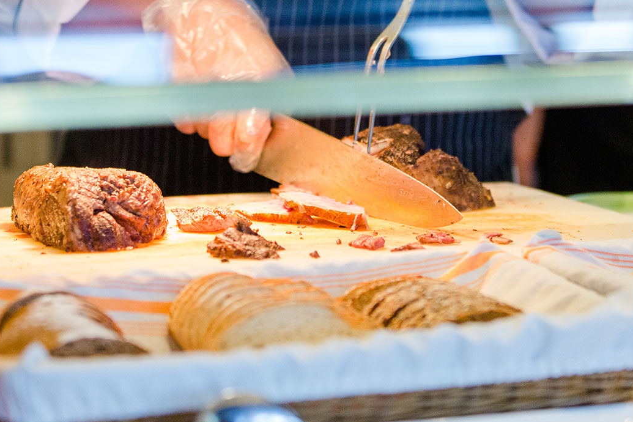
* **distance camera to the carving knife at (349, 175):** 2.08 m
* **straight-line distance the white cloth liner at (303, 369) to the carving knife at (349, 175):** 0.70 m
